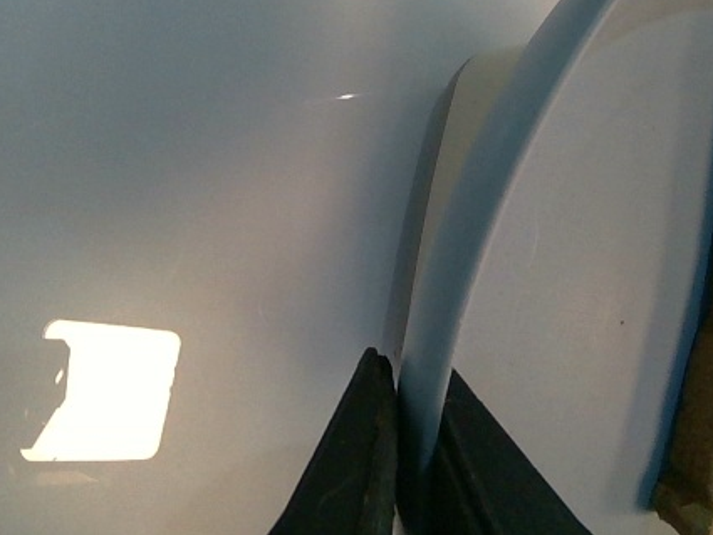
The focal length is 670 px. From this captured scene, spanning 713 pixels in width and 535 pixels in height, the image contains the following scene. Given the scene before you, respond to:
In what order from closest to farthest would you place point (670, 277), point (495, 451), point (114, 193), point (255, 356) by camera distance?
point (495, 451) < point (670, 277) < point (114, 193) < point (255, 356)

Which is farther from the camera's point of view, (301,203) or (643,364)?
(301,203)

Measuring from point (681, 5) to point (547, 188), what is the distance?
0.048 m

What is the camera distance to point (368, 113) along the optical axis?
419 mm

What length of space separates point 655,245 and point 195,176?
10.61 inches

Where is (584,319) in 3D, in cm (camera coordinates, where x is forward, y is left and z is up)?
(13.5, -4.5, -1.0)

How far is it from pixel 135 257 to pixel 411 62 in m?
0.217

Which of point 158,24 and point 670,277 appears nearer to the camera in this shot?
point 670,277

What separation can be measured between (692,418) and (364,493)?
11.7 centimetres

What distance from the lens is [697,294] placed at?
0.156 m

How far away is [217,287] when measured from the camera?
0.374 meters

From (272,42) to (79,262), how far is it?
0.164 metres

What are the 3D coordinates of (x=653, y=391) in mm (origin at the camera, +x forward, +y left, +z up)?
(156, -68, -28)

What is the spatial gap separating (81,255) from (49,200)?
31 mm

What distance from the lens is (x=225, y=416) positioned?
0.384m

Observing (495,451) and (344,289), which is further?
(344,289)

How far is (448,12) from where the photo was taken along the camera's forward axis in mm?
446

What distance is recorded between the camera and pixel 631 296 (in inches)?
5.62

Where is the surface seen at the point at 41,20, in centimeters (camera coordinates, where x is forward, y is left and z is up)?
(31.1, 15.2, 11.9)

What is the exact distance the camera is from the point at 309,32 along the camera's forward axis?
1.288ft

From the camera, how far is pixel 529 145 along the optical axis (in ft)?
0.265

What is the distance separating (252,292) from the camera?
1.270 ft

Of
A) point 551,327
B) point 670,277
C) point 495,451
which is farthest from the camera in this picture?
point 670,277
